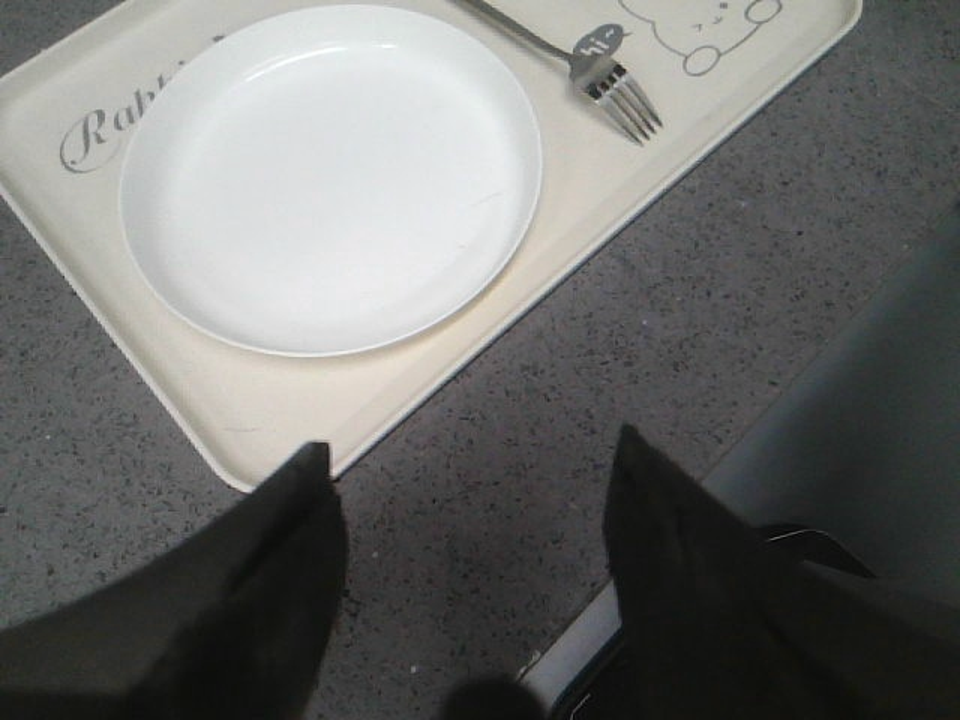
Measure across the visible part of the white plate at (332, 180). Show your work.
True size ≈ 18.3 cm
Opposite edges: (121, 215), (539, 145)
Size in the image = √((539 - 121)² + (215 - 145)²) = 424 px
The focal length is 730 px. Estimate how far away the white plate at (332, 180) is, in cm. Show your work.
Depth = focal length × true size / size in the image = 730 × 18.3 / 424 = 31.5 cm
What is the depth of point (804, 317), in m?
0.30
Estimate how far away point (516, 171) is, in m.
0.33
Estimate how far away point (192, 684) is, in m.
0.07
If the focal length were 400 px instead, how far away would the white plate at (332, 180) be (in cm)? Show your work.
Depth = focal length × true size / size in the image = 400 × 18.3 / 424 = 17.3 cm
